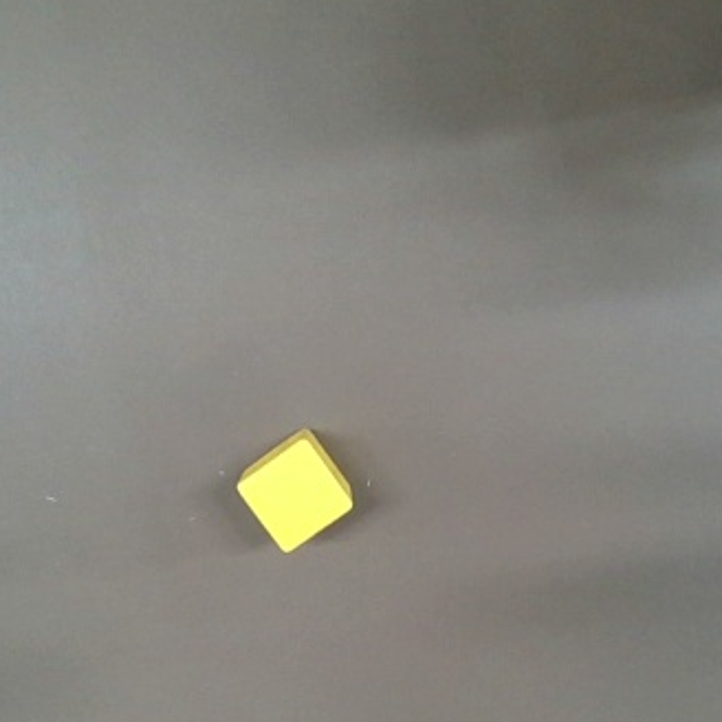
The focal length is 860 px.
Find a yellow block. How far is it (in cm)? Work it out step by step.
Pixel: (298, 494)
Edges: (269, 454), (323, 529)
Apparent size = sqrt((323 - 269)^2 + (529 - 454)^2) = 92 px
True size ≈ 5.2 cm
Depth = focal length * true size / apparent size = 860 * 5.2 / 92 = 48.6 cm
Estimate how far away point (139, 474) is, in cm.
53.6
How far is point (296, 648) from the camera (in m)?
0.556
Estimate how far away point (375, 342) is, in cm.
51.8
